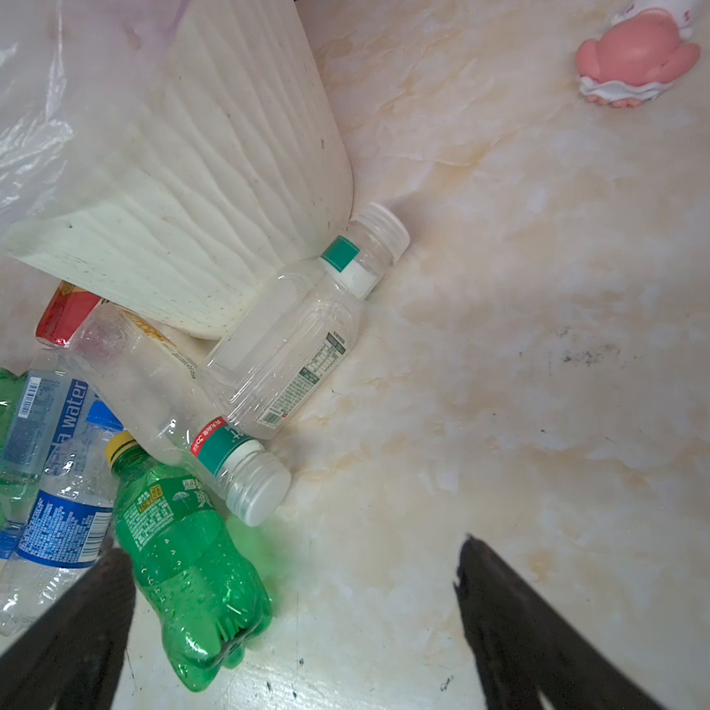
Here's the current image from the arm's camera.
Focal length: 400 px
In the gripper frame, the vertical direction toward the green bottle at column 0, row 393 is down.
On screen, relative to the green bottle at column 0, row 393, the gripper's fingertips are lower.
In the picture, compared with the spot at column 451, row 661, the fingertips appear higher.
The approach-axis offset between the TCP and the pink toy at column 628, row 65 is 0.22 meters.
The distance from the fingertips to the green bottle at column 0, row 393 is 0.40 meters.
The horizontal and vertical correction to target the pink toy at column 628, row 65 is 0.20 meters right and 0.12 meters up.
